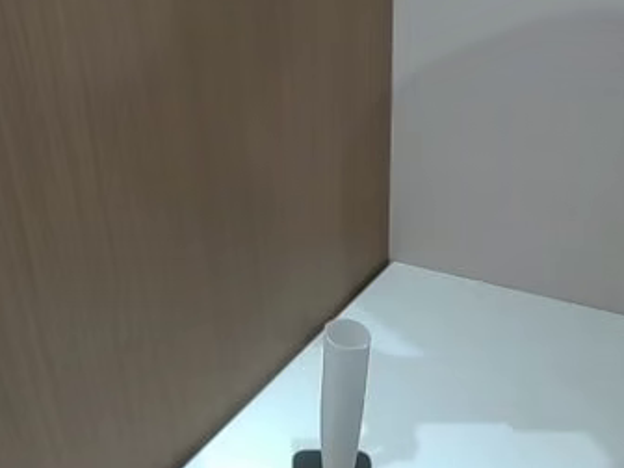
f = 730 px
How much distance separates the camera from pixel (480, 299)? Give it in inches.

28.7

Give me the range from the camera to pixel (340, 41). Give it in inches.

24.0

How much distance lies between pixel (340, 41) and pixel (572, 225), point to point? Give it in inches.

10.7

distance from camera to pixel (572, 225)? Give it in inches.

26.9

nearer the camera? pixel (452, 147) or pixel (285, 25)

pixel (285, 25)

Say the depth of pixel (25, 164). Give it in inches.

14.1

